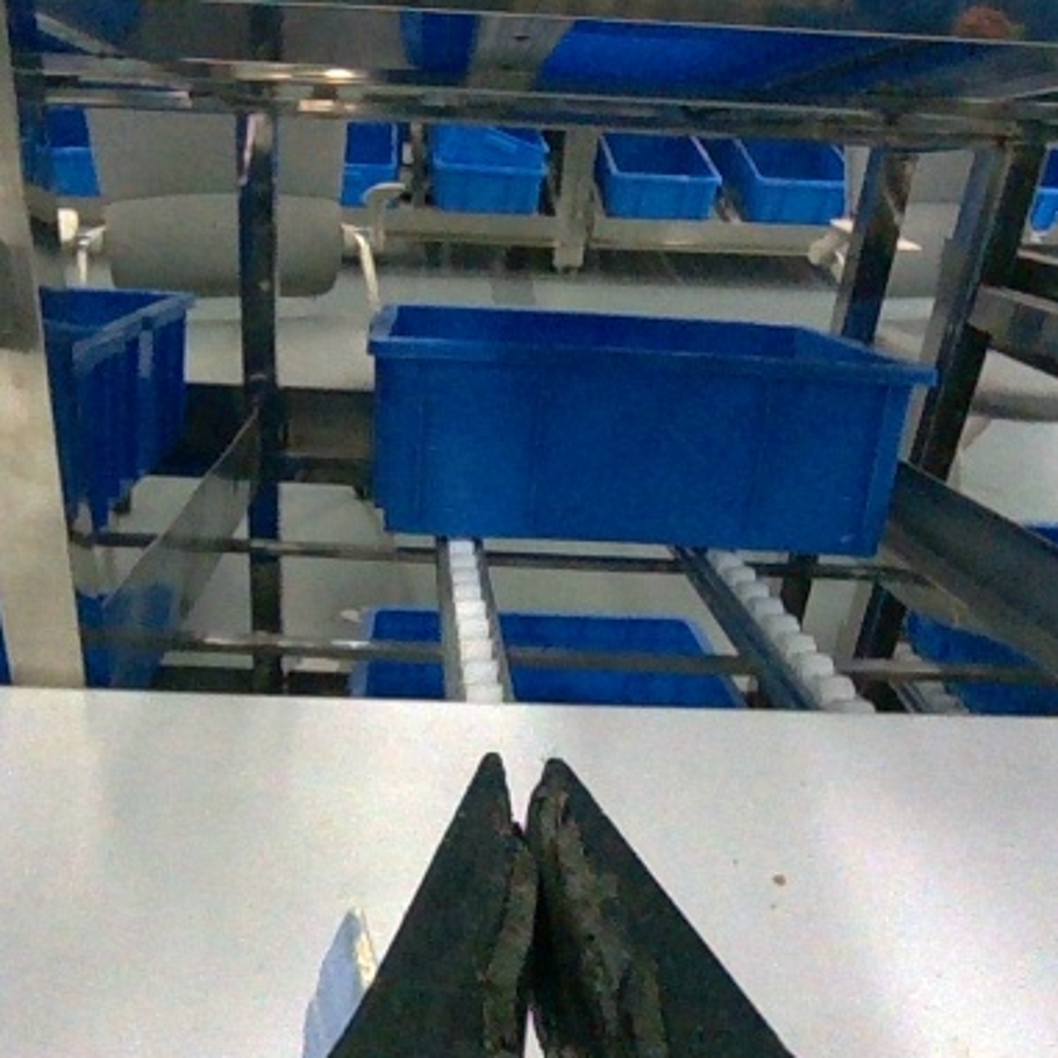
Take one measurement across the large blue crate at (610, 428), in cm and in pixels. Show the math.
Actual span: about 44.0 cm
Opposite edges: (375, 417), (896, 442)
Apparent span = sqrt((896 - 375)^2 + (442 - 417)^2) = 522 px
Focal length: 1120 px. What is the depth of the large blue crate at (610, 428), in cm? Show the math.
Depth = focal length * actual span / apparent span = 1120 * 44.0 / 522 = 94.4 cm
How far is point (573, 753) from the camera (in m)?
0.518
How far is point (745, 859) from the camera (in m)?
0.465
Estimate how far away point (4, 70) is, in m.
0.409
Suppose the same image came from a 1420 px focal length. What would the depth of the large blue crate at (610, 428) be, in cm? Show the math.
Depth = focal length * actual span / apparent span = 1420 * 44.0 / 522 = 119.7 cm
